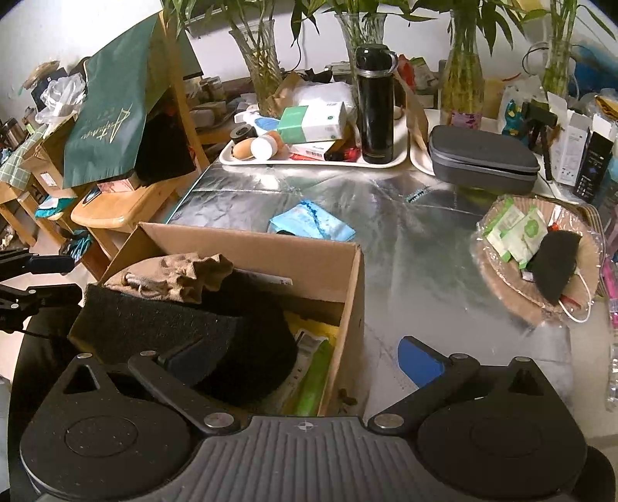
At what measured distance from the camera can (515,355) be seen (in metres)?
0.289

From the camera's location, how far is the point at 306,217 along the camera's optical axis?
468mm

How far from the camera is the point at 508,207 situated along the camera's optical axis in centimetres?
38.0

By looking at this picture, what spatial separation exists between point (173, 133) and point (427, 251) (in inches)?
31.77

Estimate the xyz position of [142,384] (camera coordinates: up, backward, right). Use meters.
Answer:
(-0.033, -0.068, -0.046)

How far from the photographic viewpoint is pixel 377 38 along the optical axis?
437 mm

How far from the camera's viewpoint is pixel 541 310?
307mm

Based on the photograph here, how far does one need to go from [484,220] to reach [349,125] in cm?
33.4

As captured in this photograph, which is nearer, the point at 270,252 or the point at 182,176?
the point at 270,252

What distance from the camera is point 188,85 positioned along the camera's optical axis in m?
1.071

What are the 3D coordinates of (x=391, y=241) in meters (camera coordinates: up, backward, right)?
(0.041, -0.430, 0.130)

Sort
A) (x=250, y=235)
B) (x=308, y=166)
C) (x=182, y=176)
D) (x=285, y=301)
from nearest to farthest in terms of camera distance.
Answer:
(x=250, y=235)
(x=285, y=301)
(x=308, y=166)
(x=182, y=176)

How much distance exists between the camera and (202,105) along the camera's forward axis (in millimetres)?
1006

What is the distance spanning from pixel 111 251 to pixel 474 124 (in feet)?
4.154

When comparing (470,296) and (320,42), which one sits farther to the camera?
(320,42)

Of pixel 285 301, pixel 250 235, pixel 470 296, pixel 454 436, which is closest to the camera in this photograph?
pixel 454 436

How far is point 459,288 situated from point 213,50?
1371 millimetres

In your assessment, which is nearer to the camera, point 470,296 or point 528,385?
point 528,385

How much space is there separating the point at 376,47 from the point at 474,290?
0.406 metres

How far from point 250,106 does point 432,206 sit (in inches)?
25.20

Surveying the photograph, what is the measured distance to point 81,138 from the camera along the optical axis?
679mm

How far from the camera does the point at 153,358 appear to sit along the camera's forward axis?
0.274ft

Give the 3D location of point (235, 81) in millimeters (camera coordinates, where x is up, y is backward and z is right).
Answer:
(849, -1090, -319)
